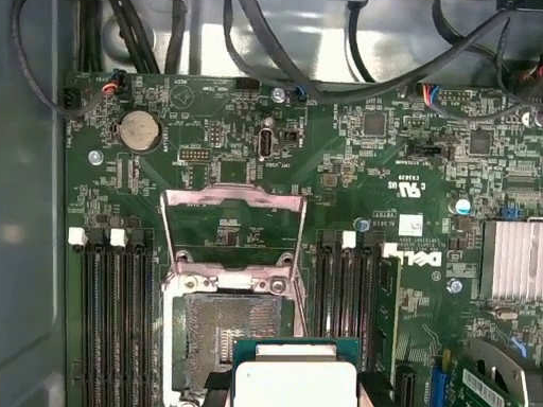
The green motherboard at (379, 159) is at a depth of 228 mm.
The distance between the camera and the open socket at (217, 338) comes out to 223 mm.
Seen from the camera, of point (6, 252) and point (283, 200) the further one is point (283, 200).
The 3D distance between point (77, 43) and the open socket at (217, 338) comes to 179 mm.
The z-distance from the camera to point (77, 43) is 234 mm.
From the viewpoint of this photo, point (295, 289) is 220 mm away.
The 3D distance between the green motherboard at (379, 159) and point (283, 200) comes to 58 mm.
